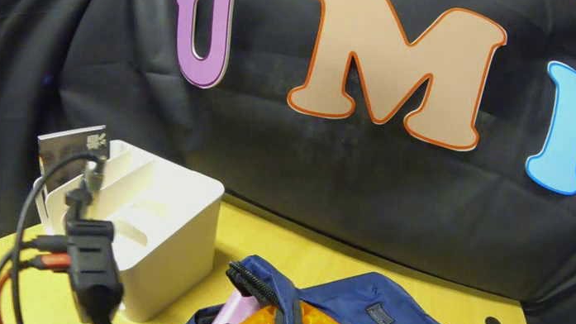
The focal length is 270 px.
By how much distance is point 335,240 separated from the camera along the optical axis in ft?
2.131

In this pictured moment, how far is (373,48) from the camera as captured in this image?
40.5cm

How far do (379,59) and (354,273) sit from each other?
499 millimetres

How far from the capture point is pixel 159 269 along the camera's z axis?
30.4cm

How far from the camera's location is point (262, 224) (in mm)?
665

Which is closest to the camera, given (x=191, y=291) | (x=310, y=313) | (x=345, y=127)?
(x=310, y=313)

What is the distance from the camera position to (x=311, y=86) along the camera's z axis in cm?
48.2

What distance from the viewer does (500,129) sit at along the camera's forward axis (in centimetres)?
37.2

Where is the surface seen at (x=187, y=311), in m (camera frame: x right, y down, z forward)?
(-0.169, 0.270, 0.349)

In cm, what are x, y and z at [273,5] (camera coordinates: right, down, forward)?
(-3.1, -34.7, 43.5)

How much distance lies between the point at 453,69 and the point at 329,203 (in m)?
0.413

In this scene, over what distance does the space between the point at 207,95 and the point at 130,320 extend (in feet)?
1.774

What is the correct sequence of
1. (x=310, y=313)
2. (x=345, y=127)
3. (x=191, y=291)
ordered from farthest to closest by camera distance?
(x=345, y=127)
(x=191, y=291)
(x=310, y=313)

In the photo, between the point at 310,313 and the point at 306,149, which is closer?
the point at 310,313

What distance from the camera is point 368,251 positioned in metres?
0.618

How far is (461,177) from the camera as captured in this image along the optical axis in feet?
1.443

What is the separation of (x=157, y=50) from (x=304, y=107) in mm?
414

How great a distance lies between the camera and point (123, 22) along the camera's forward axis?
524mm

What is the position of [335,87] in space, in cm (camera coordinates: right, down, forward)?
(8.4, -15.6, 46.5)

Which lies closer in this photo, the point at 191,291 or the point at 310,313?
the point at 310,313

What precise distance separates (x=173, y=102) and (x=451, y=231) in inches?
29.25

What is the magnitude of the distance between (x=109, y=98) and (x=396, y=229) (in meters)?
0.848

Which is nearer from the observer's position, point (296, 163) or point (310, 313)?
point (310, 313)
